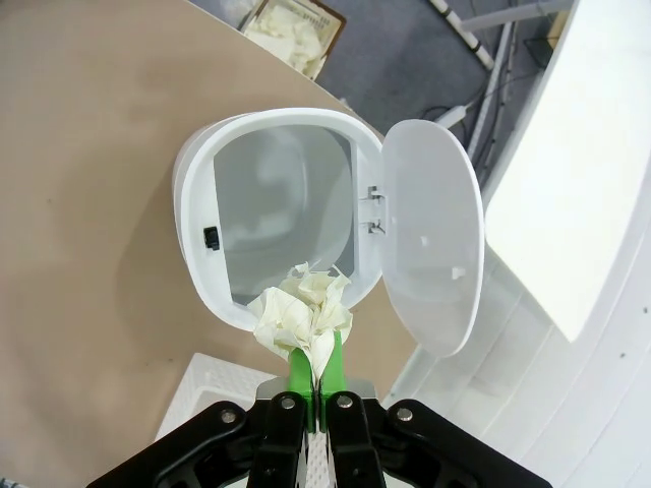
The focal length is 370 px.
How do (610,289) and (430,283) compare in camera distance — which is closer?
(430,283)

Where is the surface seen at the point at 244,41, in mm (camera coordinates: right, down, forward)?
(-70, -184, 282)

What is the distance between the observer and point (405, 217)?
0.20 metres

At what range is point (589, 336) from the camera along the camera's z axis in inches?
41.22

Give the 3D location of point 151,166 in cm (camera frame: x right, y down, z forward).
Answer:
(-14.7, -7.2, 28.4)

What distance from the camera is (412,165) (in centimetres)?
17.6

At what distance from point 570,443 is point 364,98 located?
145.7 cm

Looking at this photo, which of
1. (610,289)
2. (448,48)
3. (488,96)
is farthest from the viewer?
(488,96)

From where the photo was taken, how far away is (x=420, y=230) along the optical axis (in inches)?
6.99

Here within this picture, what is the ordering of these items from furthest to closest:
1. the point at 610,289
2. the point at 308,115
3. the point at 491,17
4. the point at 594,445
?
1. the point at 491,17
2. the point at 610,289
3. the point at 594,445
4. the point at 308,115

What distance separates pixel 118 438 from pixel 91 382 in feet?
0.28

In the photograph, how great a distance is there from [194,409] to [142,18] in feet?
1.10

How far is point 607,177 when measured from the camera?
638 mm

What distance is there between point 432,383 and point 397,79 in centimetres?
127.1

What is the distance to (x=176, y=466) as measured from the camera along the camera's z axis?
0.07m

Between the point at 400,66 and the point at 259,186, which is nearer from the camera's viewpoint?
the point at 259,186

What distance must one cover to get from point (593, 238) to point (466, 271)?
2.488ft

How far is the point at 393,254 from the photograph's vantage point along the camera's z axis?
0.22m

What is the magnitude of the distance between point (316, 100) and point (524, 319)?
50.95 inches

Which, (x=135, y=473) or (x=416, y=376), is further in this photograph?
(x=416, y=376)

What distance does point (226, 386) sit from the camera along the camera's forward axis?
0.980ft

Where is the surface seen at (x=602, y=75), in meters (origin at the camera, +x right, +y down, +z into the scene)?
(0.581, -0.369, 0.551)

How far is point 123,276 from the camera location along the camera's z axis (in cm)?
29.9
